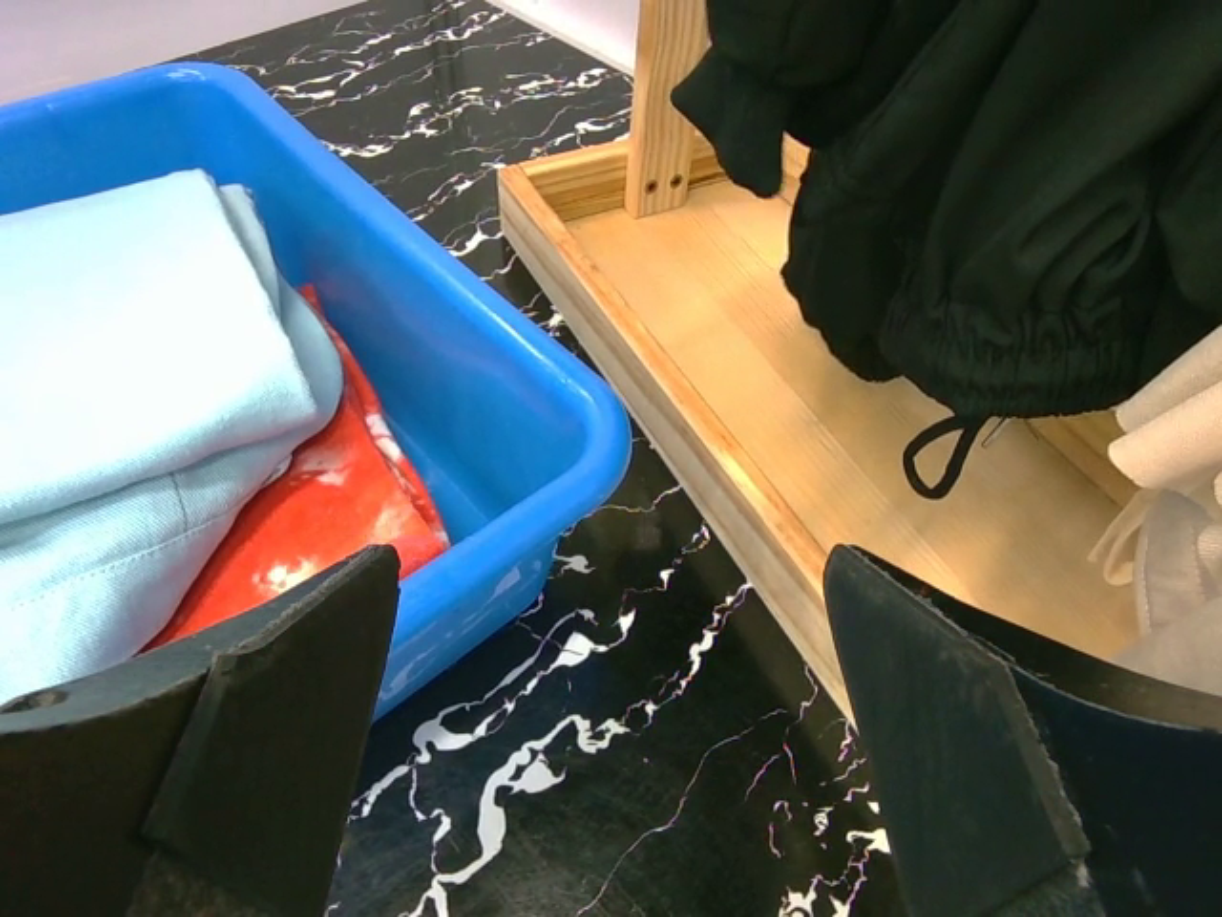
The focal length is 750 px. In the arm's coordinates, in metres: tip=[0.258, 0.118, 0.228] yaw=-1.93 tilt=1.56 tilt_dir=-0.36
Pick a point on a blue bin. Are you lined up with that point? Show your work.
Blue bin: pixel (554, 402)
Spot straight below the gripper: (575, 835)
Error right in the image ≈ -0.016 m
Error up in the image ≈ 0.136 m
Image right, in the arm's axes = (cos(yaw), sin(yaw)) = (cos(-1.93), sin(-1.93)) = (-0.352, -0.936)
Image up, in the arm's axes = (-sin(yaw), cos(yaw)) = (0.936, -0.352)
Move = error right · image right + error up · image up = -0.016 · (-0.352, -0.936) + 0.136 · (0.936, -0.352) = (0.133, -0.033) m
New position = tip + move = (0.258, 0.118) + (0.133, -0.033) = (0.391, 0.085) m
Length of the move = √(0.133² + (-0.033)²) = 0.137 m
Lined up (within 0.02 m)? 0.137 ≥ 0.02, so no
